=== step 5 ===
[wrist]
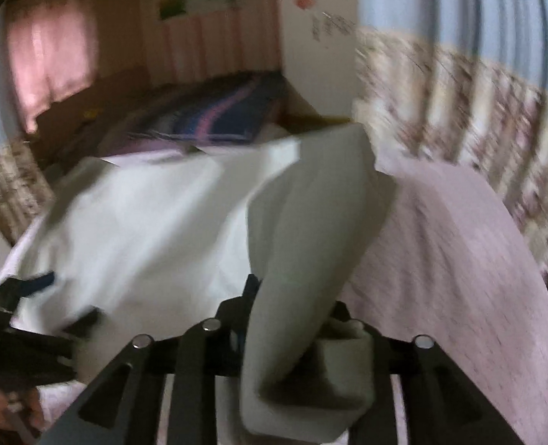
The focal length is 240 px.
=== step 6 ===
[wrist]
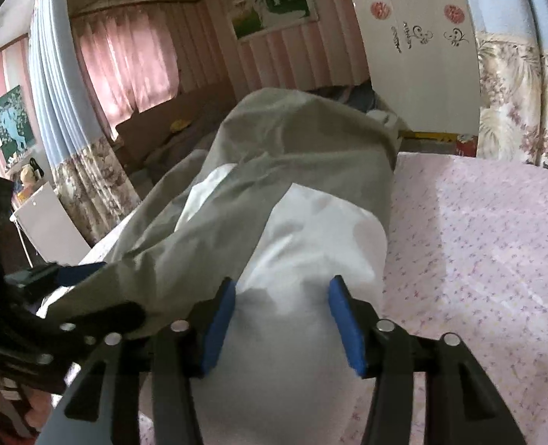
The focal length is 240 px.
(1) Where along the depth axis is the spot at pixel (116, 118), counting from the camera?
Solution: 1.968 m.
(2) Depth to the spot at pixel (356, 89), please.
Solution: 2.094 m.
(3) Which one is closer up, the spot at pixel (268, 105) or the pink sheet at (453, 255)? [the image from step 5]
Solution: The pink sheet at (453, 255).
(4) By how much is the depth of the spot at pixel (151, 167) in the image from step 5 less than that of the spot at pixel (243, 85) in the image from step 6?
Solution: 2.901 m.
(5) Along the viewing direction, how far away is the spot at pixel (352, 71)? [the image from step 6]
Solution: 2.386 m.
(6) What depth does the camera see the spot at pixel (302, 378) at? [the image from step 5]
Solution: 0.060 m.
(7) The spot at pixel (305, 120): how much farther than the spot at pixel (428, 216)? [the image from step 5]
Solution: 2.128 m.
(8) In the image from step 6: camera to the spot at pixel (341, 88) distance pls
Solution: 2.329 m.
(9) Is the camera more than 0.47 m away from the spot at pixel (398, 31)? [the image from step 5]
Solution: No.
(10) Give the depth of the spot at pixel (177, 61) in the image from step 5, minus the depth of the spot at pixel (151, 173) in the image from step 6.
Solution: 0.460 m.
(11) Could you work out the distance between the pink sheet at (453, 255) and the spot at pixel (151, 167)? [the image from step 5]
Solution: 0.389 m.
